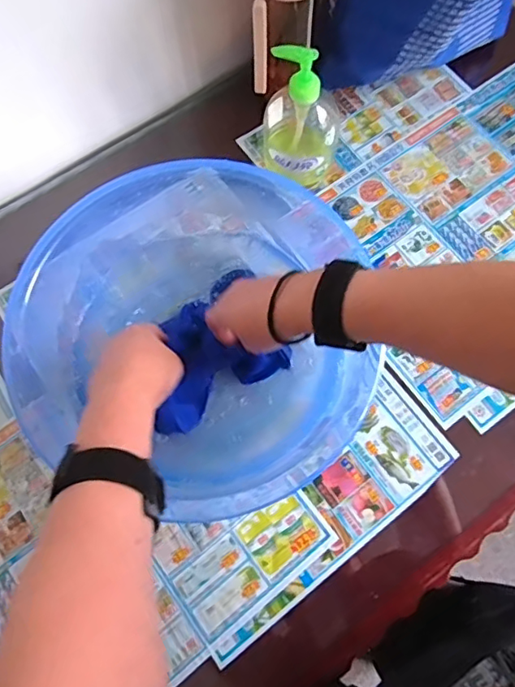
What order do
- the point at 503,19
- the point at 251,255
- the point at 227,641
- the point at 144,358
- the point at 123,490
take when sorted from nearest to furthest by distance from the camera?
the point at 123,490 → the point at 144,358 → the point at 227,641 → the point at 251,255 → the point at 503,19

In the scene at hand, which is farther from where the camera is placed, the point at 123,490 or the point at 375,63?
the point at 375,63

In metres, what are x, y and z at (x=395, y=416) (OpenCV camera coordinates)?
(0.142, 0.074, 0.571)

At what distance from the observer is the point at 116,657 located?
25.2cm

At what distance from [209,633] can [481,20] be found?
717mm

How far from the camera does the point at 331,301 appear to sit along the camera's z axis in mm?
392

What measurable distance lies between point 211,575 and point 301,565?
8.5cm

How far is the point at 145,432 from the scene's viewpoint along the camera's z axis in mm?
348

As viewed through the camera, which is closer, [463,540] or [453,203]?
[463,540]

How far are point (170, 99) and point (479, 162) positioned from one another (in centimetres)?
39.4

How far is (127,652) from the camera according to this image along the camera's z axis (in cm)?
25.8

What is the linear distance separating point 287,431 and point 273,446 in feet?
0.066

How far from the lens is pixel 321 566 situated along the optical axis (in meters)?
0.532

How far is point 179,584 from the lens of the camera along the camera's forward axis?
0.531 metres

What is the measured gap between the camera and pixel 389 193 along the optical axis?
650mm

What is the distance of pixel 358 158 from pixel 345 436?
1.121ft

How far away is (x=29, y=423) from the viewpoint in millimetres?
474

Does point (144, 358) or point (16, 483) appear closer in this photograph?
point (144, 358)

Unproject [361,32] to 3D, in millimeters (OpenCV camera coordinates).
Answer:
(111, -333, 568)

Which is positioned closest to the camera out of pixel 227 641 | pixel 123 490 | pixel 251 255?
pixel 123 490

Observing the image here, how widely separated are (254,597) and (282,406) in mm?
175

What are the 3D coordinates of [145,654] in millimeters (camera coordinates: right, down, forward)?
(-51, 143, 267)

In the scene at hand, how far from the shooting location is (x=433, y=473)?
554mm
